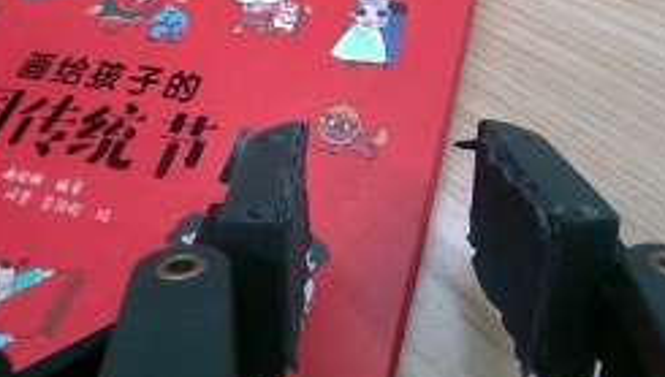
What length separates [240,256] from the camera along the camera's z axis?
0.072 m

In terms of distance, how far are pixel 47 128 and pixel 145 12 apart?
43 mm

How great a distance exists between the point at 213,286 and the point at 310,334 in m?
0.052

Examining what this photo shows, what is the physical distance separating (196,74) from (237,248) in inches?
3.51

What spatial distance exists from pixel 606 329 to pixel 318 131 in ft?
0.262

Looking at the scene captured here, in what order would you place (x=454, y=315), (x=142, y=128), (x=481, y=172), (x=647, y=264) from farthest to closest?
1. (x=142, y=128)
2. (x=454, y=315)
3. (x=481, y=172)
4. (x=647, y=264)

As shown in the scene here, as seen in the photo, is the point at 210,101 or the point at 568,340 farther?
the point at 210,101

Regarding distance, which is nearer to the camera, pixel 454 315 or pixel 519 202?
pixel 519 202

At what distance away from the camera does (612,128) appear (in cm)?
13.7

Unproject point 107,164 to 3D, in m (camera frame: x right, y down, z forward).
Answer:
(-0.053, -0.006, 0.140)

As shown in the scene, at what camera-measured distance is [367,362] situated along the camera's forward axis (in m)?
0.111

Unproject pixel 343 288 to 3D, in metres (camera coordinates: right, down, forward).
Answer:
(0.002, 0.019, 0.118)

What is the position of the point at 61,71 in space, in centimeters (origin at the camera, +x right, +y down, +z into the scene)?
(-7.3, -3.1, 15.7)

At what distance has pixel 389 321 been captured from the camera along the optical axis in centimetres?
11.4

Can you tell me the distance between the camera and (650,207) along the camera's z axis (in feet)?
0.415

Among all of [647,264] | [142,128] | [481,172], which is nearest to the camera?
[647,264]

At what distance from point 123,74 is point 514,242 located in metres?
0.114

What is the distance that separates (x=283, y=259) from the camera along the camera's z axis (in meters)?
0.072

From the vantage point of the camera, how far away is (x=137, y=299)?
0.210ft

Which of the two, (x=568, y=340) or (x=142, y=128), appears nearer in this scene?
(x=568, y=340)

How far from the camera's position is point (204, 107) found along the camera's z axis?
144 mm

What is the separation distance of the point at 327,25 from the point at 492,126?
7.3 cm

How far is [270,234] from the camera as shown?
71mm
